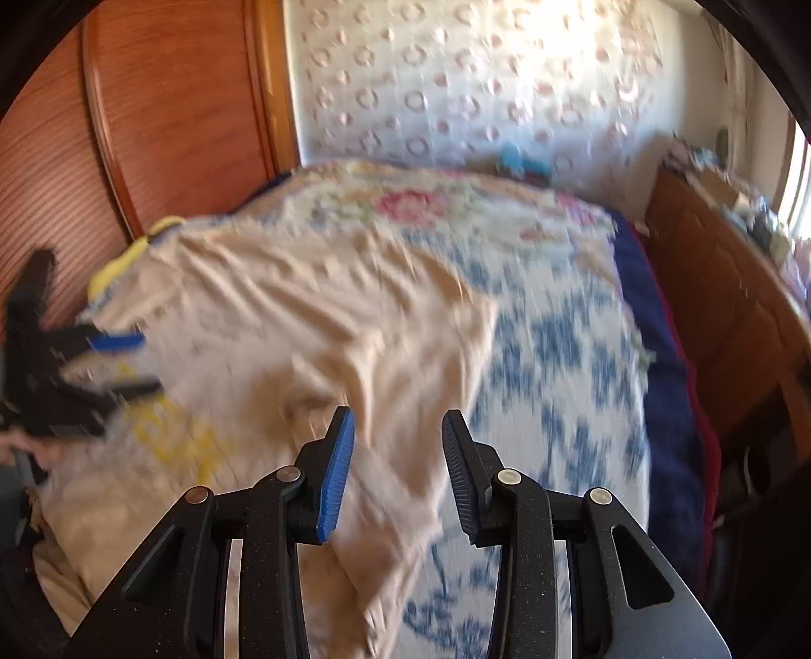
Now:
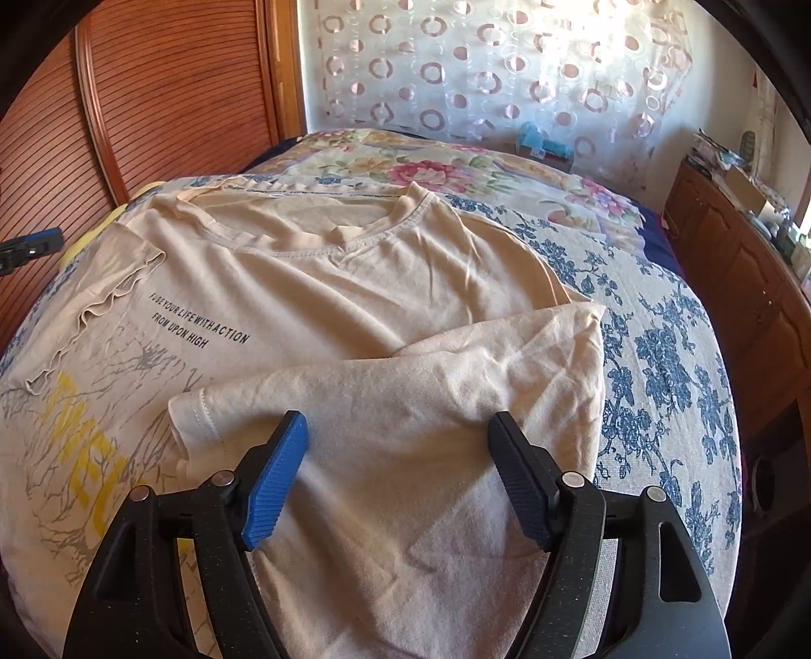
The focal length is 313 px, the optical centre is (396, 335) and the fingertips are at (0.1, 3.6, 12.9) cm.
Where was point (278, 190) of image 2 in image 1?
[281, 236]
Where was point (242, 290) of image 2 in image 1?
[262, 305]
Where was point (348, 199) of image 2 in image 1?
[332, 243]
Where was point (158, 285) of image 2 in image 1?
[198, 302]
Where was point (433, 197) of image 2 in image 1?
[388, 240]
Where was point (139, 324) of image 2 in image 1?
[188, 330]
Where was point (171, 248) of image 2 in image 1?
[203, 276]
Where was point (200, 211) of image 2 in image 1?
[223, 249]
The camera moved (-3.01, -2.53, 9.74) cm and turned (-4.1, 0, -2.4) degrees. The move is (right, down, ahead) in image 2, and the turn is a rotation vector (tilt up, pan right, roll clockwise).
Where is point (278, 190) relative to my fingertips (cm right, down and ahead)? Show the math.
Same point in image 1: (281, 236)
Lens distortion: too large to triangulate
Depth ≈ 25.5 cm
Right of the camera ≈ -11.1 cm
Down from the camera ≈ -13.6 cm
From the fingertips = (right, down, depth) − fingertips = (-11.1, -13.6, 25.5) − (0.1, 3.6, 12.9) = (-11.2, -17.2, 12.6) cm
Between the fingers? no
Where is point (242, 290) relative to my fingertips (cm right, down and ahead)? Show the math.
Same point in image 1: (262, 305)
Lens distortion: too large to triangulate
Depth ≈ 17.0 cm
Right of the camera ≈ -9.2 cm
Down from the camera ≈ -2.7 cm
From the fingertips = (right, down, depth) − fingertips = (-9.2, -2.7, 17.0) − (0.1, 3.6, 12.9) = (-9.3, -6.3, 4.1) cm
Between the fingers? no
